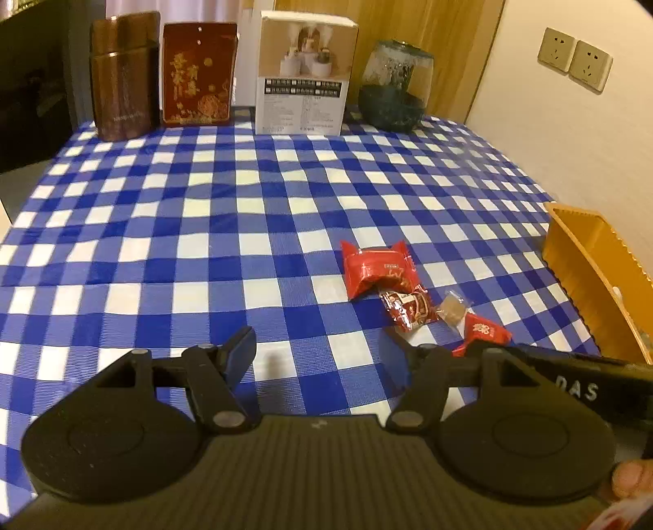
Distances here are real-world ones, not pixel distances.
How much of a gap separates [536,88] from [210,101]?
636 millimetres

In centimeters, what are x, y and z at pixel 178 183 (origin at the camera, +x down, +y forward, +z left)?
(-8.3, 31.0, 15.5)

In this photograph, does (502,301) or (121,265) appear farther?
(502,301)

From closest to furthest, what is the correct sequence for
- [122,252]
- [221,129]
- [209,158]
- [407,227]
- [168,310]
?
[168,310] < [122,252] < [407,227] < [209,158] < [221,129]

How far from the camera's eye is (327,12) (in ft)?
1.347

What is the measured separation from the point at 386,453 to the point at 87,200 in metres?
0.362

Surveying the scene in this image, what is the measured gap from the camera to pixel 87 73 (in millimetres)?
448

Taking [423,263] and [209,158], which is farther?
[209,158]

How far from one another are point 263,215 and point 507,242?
298 millimetres

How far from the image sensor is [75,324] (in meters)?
0.171

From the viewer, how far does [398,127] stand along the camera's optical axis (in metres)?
0.499

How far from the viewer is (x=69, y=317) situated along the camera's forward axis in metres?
0.173

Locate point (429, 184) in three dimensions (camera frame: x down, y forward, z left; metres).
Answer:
(-0.101, 0.394, -0.156)

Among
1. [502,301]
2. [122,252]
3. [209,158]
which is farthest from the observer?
[209,158]

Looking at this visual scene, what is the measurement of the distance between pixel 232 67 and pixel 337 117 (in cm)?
17.8

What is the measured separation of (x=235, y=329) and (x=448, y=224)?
10.34 inches

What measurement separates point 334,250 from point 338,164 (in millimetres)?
162

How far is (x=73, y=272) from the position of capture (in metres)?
0.200

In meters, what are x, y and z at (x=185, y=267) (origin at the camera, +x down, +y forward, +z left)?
(0.008, 0.232, 0.108)

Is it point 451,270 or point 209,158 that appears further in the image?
point 209,158

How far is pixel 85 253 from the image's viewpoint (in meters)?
0.217

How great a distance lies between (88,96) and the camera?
1.592 feet

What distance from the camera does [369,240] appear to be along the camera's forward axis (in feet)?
0.964
